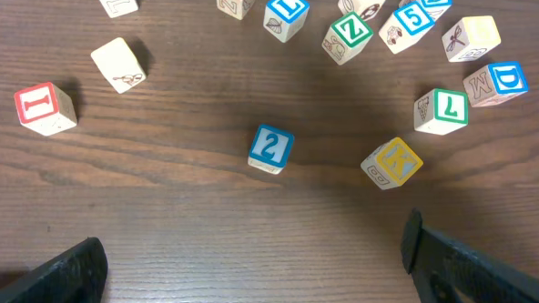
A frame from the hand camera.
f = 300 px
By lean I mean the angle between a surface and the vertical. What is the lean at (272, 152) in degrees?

89

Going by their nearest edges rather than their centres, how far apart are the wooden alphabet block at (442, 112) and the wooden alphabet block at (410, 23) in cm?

5.1

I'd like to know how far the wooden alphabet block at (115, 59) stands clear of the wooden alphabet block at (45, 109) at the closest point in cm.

3.5

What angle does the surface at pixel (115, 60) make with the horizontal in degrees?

1

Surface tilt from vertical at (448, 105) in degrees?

89

